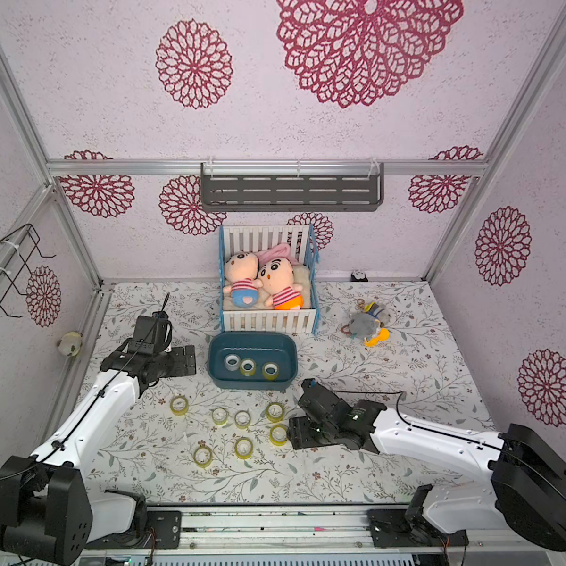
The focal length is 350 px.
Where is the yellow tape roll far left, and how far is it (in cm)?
(179, 405), 94.5 cm
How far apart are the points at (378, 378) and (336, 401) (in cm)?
39.1
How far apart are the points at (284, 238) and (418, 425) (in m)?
0.74
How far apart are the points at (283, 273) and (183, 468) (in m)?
0.59
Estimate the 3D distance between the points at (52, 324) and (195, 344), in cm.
41.7
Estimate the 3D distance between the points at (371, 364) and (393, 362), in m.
0.07
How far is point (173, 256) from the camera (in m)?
1.21
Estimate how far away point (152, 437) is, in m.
0.89
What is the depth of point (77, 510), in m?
0.42
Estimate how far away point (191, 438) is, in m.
0.89
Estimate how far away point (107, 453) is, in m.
0.86
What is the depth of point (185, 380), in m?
1.00
